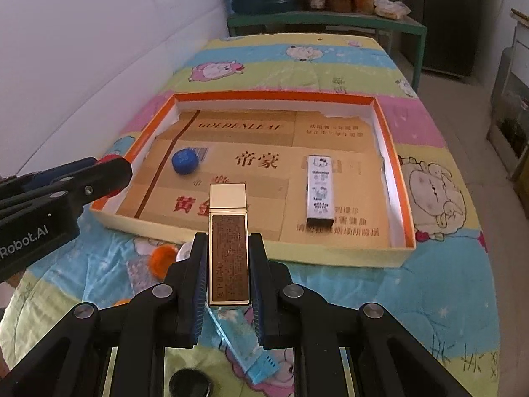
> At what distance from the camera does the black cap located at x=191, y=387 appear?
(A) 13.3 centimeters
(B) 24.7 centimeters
A
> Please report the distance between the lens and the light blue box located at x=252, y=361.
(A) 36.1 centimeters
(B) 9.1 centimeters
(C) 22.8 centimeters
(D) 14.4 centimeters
D
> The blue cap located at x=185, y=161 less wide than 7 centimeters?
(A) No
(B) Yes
B
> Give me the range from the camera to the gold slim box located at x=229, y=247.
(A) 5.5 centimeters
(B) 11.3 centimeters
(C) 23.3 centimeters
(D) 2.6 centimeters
B
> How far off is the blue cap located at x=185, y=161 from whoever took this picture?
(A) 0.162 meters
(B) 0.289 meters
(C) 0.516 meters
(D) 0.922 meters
B
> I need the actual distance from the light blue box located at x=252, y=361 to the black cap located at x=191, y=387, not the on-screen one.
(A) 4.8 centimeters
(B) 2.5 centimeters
A
